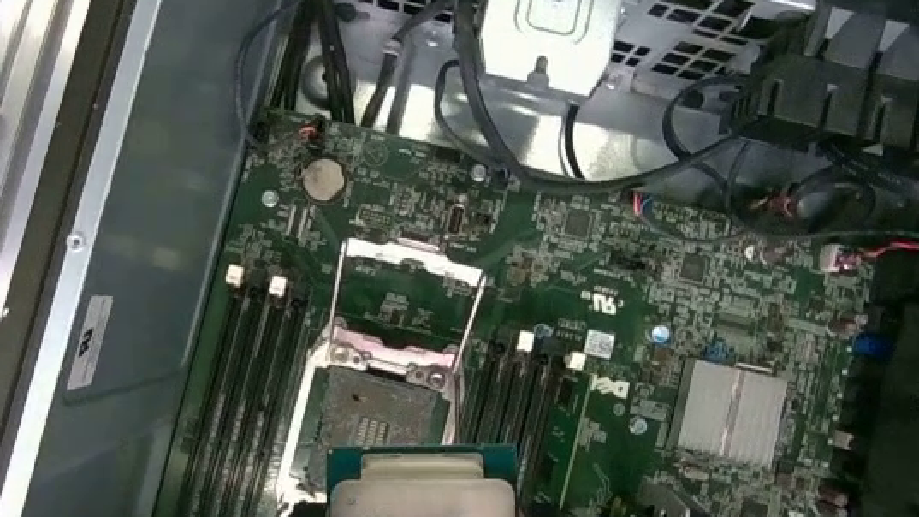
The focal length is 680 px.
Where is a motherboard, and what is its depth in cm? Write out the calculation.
Position in the image: (403, 297)
Opposite edges: (199, 341), (825, 488)
Span in the image = √((825 - 199)² + (488 - 341)²) = 643 px
True span ≈ 30.1 cm
Depth = focal length × true span / span in the image = 680 × 30.1 / 643 = 31.8 cm
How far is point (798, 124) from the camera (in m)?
0.251
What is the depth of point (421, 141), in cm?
32.8
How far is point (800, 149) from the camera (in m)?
0.276
